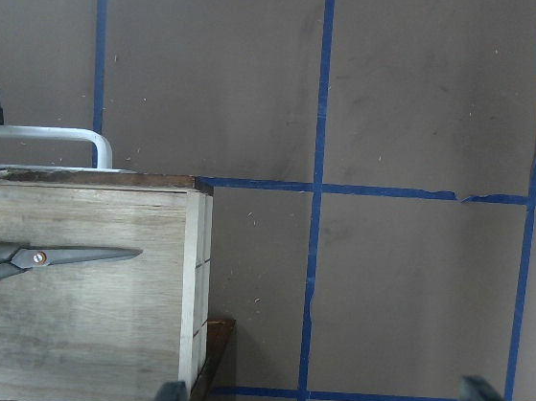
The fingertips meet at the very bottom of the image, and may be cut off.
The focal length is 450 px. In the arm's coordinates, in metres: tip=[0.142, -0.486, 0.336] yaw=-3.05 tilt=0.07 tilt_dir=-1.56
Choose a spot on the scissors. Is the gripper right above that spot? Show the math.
Scissors: at (2, 260)
Spot straight below the gripper: (298, 271)
Gap right in the picture ≈ -0.249 m
Gap up in the picture ≈ 0.032 m
Picture right, in the arm's axes = (cos(yaw), sin(yaw)) = (cos(-3.05), sin(-3.05)) = (-0.996, -0.091)
Picture up, in the arm's axes = (-sin(yaw), cos(yaw)) = (0.091, -0.996)
Move = gap right * picture right + gap up * picture up = -0.249 * (-0.996, -0.091) + 0.032 * (0.091, -0.996) = (0.251, -0.009) m
New position = tip + move = (0.142, -0.486) + (0.251, -0.009) = (0.393, -0.495) m
Length of the move = sqrt(0.251^2 + (-0.009)^2) = 0.251 m
Lined up (within 0.02 m)? 0.251 >= 0.02, so no
